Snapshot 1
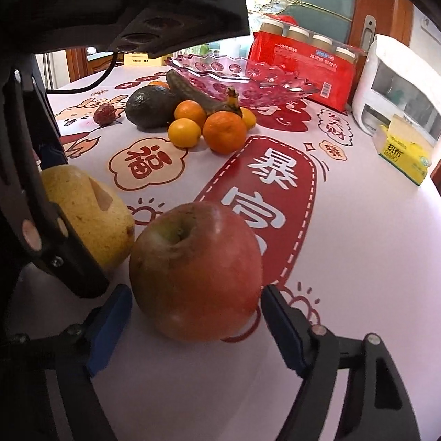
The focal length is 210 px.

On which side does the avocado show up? Left.
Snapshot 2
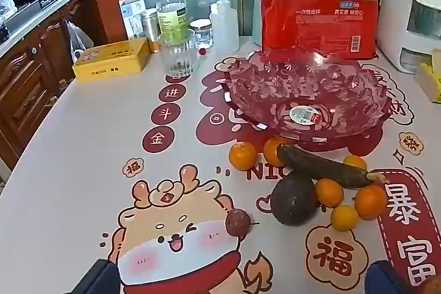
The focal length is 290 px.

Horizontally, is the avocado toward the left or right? Right.
